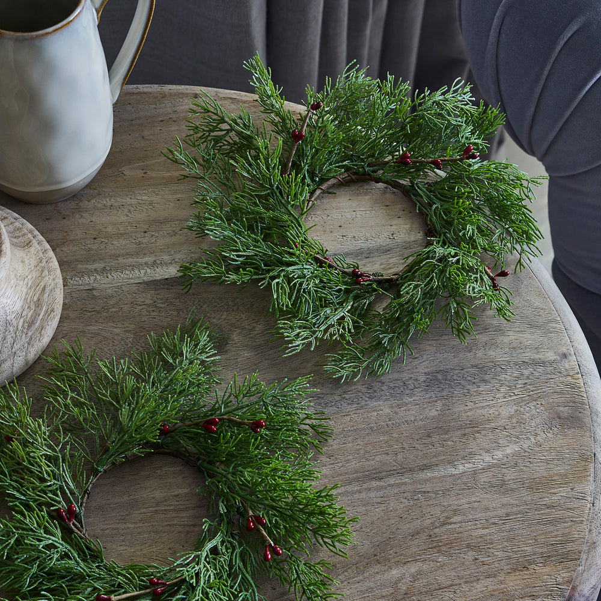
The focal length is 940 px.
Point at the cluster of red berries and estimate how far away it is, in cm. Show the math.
Location: (214, 424)
Edges: (158, 428), (264, 424)
Size in the image = sqrt((264 - 158)^2 + (428 - 424)^2) = 106 px
Real size: about 6.8 cm
Distance = focal length * real size / size in the image = 940 * 6.8 / 106 = 60.3 cm
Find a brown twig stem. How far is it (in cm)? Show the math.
Location: (297, 143)
Edges: (284, 174), (310, 107)
Size in the image = sqrt((310 - 284)^2 + (174 - 107)^2) = 72 px
Real size: about 5.5 cm
Distance = focal length * real size / size in the image = 940 * 5.5 / 72 = 71.8 cm
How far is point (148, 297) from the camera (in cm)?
69.7
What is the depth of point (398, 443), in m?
0.639
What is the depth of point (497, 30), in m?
0.847
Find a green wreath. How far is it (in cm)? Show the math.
Location: (350, 152)
Edges: (169, 155), (536, 249)
Size in the image = sqrt((536 - 169)^2 + (249 - 155)^2) = 379 px
Real size: about 29.0 cm
Distance = focal length * real size / size in the image = 940 * 29.0 / 379 = 71.9 cm
